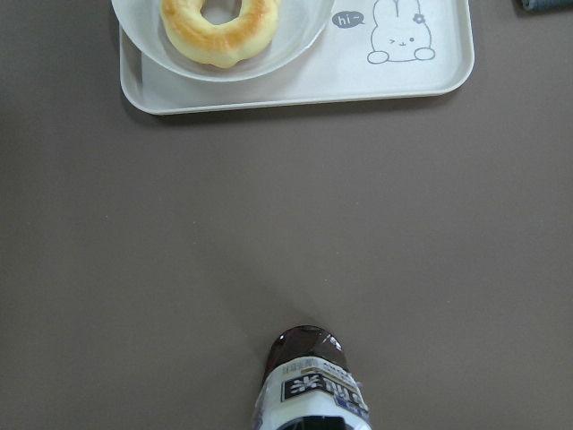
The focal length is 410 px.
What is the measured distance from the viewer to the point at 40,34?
37.7cm

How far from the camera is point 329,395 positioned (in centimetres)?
18.8

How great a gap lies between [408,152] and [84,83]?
294mm

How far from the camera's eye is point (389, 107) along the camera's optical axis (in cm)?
36.1

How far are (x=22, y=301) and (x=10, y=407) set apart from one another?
0.088 metres

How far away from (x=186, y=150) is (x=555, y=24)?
1.130ft

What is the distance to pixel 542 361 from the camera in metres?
0.337

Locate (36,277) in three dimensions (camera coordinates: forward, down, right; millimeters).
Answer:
(355, 55, -216)

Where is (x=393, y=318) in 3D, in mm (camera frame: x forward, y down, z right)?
(343, 87, 88)

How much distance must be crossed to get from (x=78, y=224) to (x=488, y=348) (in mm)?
361

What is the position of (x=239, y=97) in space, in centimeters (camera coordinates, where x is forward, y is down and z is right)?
(36.3, -10.2, -4.2)

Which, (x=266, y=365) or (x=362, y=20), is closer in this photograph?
(x=266, y=365)

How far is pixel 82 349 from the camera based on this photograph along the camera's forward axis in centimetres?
34.7

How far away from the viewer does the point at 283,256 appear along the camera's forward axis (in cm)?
35.1

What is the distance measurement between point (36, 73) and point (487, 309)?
0.444 meters

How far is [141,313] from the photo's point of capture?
0.349m

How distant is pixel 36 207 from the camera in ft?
1.184

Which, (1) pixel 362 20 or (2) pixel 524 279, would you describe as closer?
(2) pixel 524 279

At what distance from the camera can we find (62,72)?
373mm

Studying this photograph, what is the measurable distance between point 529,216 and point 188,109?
0.303 meters
